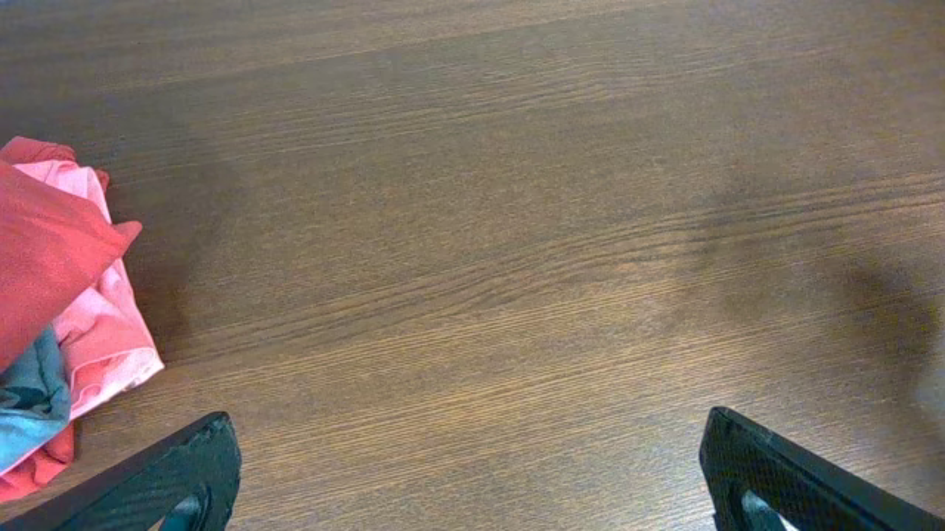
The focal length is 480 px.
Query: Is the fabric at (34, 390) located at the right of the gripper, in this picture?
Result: No
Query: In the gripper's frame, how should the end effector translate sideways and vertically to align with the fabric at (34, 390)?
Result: 24.2 cm left, 10.4 cm down
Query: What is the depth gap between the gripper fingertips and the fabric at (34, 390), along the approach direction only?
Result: 13.4 cm
